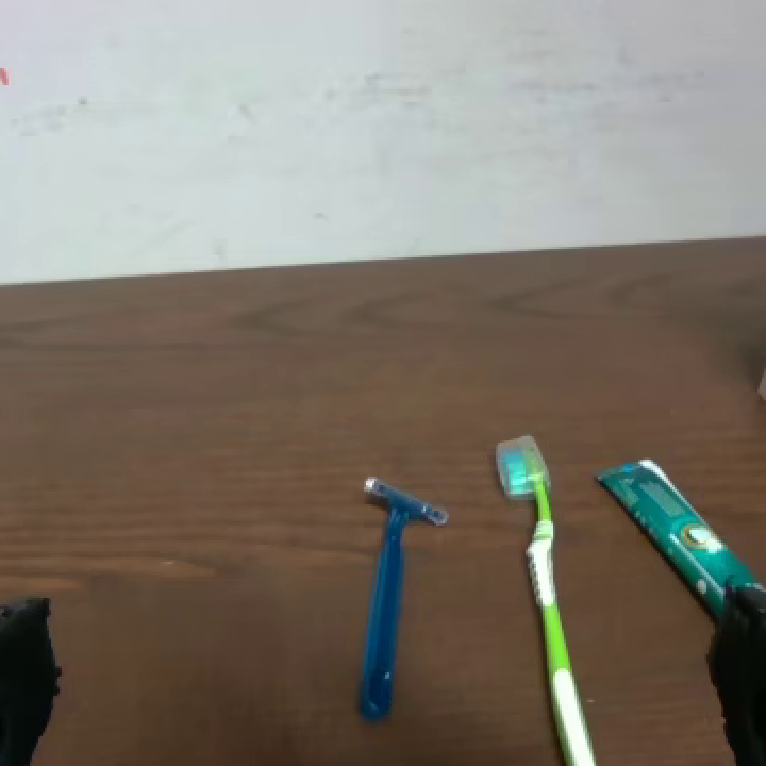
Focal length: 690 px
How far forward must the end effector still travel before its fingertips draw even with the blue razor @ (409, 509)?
8.5 inches
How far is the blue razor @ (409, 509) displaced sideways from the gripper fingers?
0.8 inches to the right
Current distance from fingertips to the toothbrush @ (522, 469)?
10.9 inches
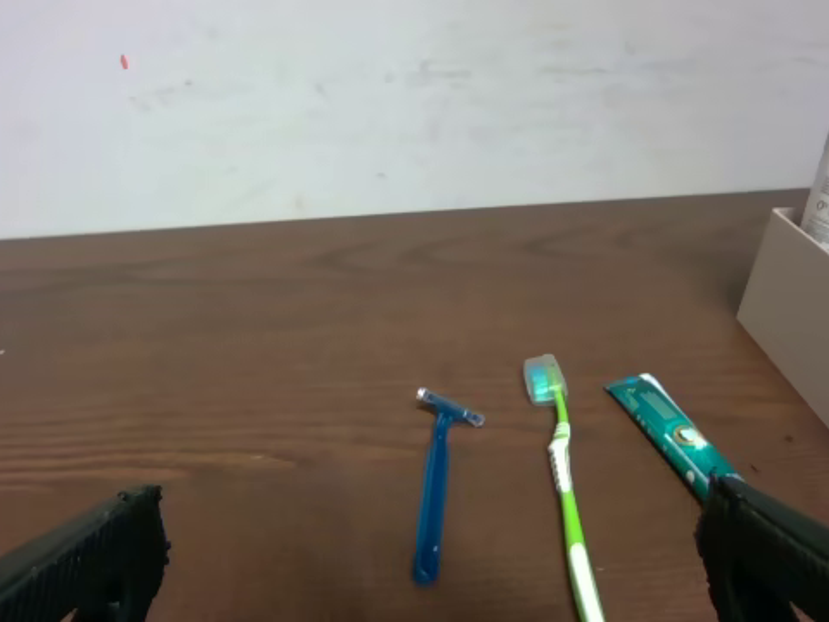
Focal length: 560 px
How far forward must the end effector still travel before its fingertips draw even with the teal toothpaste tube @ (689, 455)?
6.5 inches
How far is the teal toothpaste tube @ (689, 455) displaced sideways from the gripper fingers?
5.7 inches to the right
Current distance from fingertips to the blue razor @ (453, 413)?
10.1 inches
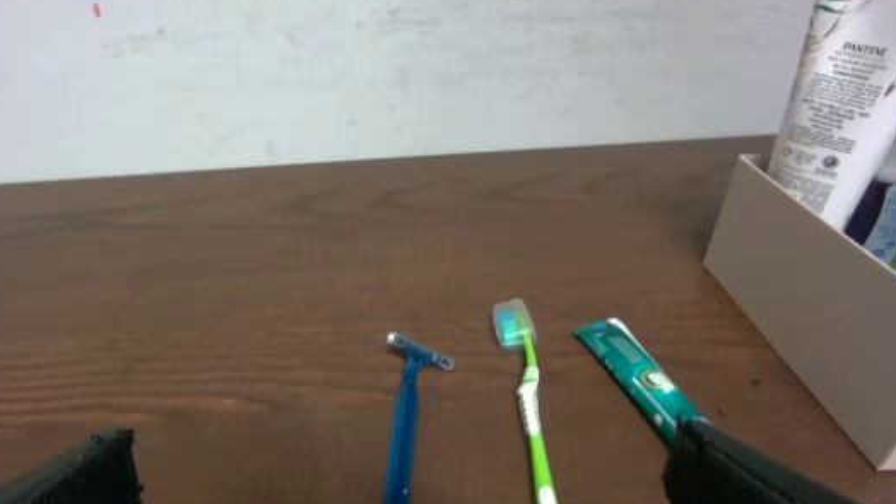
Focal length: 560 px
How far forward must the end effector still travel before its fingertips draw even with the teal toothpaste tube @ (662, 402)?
6.4 inches
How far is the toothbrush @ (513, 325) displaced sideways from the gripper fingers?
3.1 inches to the right
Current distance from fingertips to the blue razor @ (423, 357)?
10.1 inches
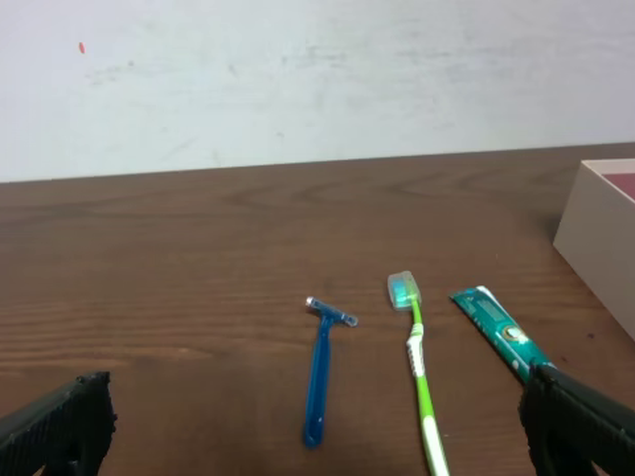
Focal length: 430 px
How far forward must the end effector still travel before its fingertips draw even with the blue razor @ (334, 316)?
8.5 inches
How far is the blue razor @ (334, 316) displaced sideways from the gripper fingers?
0.8 inches to the right
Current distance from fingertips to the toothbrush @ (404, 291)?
10.8 inches
